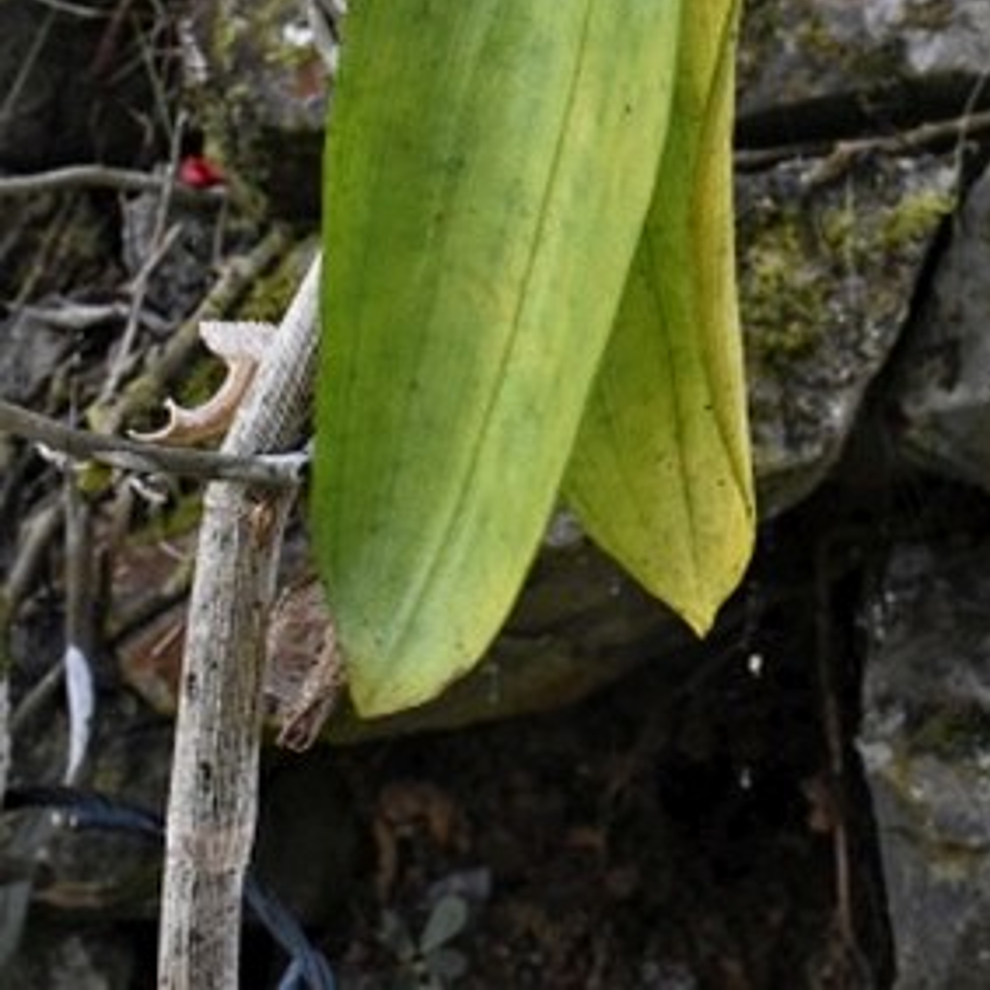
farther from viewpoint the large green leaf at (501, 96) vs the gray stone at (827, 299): The gray stone
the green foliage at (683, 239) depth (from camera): 560 mm
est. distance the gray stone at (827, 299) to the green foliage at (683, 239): 327 mm
